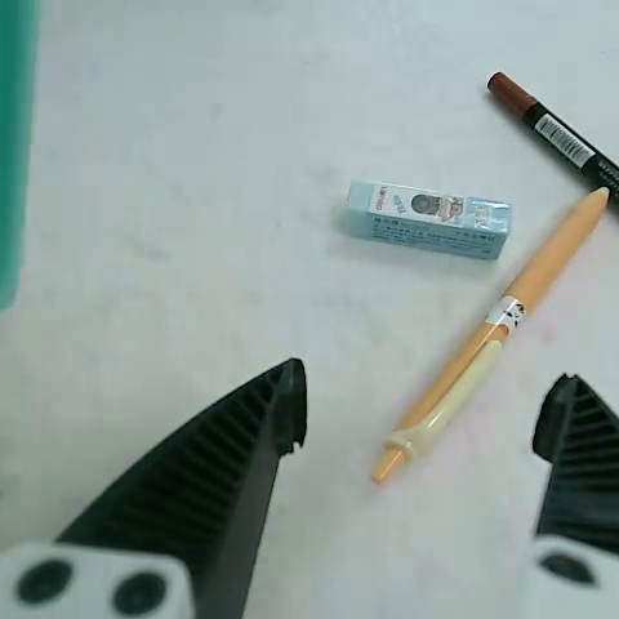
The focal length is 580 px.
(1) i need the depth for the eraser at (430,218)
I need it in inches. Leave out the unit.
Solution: 7.7
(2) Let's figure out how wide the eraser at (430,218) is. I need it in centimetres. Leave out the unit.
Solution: 2.0
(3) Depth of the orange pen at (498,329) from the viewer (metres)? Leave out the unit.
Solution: 0.181
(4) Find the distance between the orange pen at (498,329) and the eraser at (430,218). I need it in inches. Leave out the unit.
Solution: 1.7
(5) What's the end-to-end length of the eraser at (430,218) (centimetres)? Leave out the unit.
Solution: 5.5
